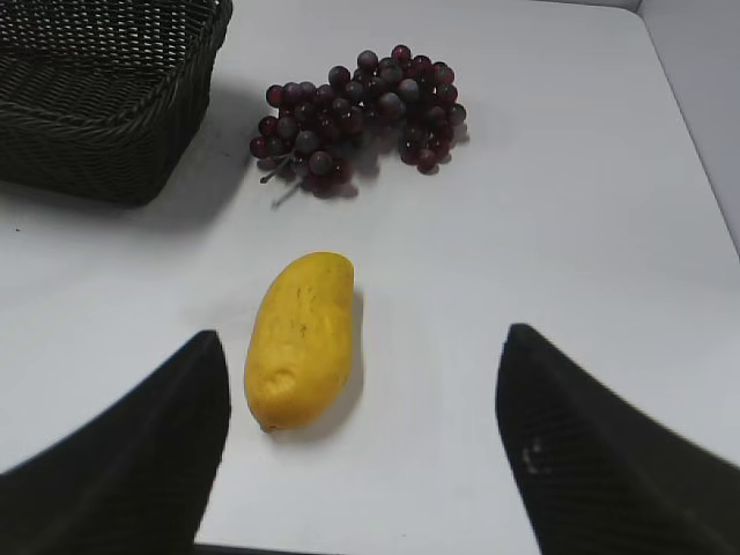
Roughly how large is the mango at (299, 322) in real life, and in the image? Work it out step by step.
Real size ≈ 10.8 cm
Opposite edges: (298, 430), (301, 257)
Size in pixels = √((301 − 298)² + (430 − 257)²) = 173 px
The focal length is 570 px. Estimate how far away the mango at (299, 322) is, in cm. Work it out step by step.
Depth = focal length × real size ÷ size in pixels = 570 × 10.8 ÷ 173 = 35.6 cm
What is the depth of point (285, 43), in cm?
58.3
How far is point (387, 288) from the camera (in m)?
0.413
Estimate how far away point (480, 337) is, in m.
0.394
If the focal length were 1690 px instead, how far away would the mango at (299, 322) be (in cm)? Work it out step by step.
Depth = focal length × real size ÷ size in pixels = 1690 × 10.8 ÷ 173 = 105.5 cm
